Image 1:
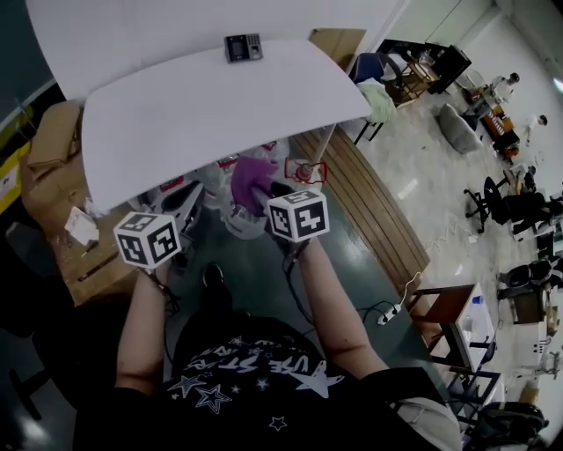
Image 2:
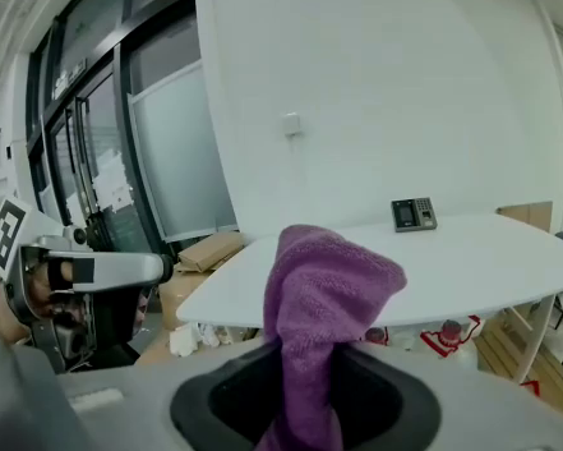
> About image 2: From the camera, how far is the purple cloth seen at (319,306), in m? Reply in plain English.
The purple cloth seen at (319,306) has a depth from the camera of 0.091 metres.
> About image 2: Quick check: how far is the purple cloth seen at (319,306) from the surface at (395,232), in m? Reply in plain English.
The 3D distance between the purple cloth seen at (319,306) and the surface at (395,232) comes to 0.708 metres.
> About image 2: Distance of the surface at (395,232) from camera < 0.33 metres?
no
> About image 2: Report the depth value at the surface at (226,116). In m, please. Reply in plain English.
The distance from the camera to the surface at (226,116) comes out to 0.897 metres.
